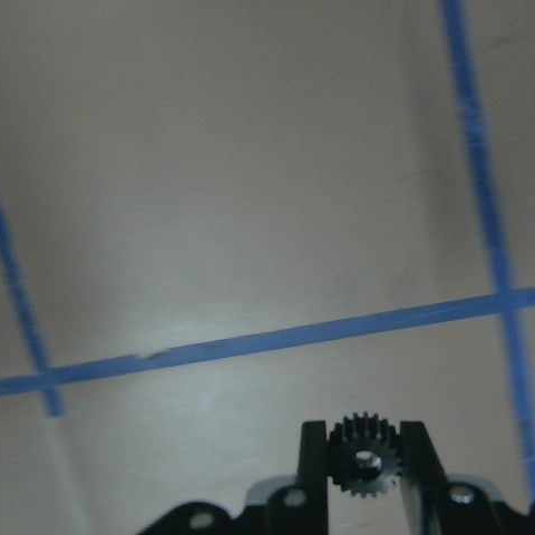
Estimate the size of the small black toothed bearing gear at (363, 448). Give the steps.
True size ≈ 2.2 cm
Endpoints: (361, 416), (367, 494)
Size in the image = √((367 - 361)² + (494 - 416)²) = 78 px
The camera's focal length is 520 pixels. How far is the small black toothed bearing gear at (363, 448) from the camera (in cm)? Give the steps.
Distance from the camera = focal length · true size / size in the image = 520 · 2.2 / 78 = 14.7 cm
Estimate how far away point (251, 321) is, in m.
0.266
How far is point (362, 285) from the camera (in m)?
0.259
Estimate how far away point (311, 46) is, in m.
0.241
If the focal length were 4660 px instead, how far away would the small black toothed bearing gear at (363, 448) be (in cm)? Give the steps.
Distance from the camera = focal length · true size / size in the image = 4660 · 2.2 / 78 = 131.4 cm
